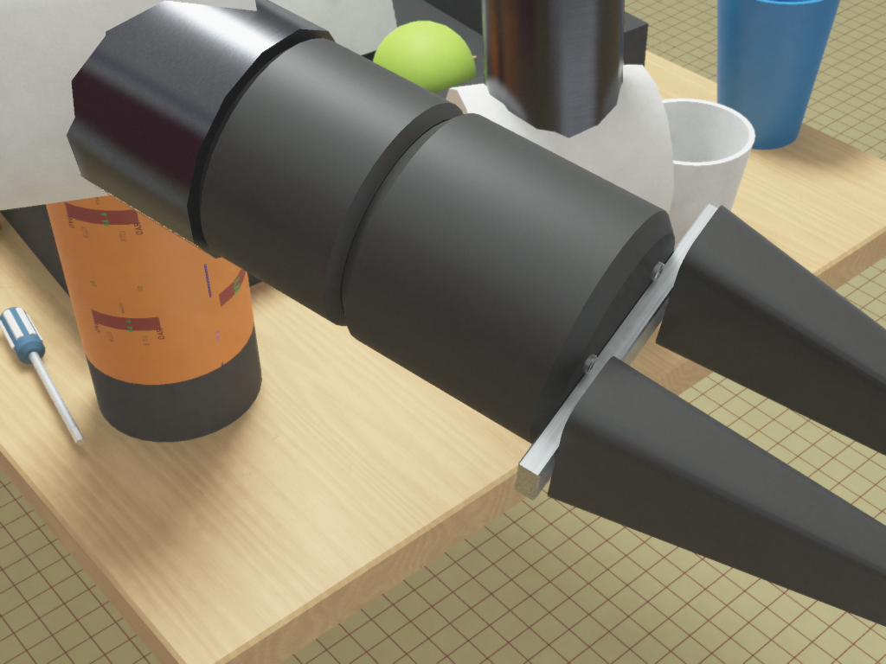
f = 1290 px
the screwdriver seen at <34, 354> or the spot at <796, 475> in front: the spot at <796, 475>
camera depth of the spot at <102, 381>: 649 mm
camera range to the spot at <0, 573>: 1538 mm
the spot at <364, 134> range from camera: 315 mm
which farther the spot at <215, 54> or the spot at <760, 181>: the spot at <760, 181>
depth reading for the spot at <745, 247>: 317 mm
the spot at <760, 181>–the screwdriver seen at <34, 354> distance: 463 mm
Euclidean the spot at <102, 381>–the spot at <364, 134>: 375 mm
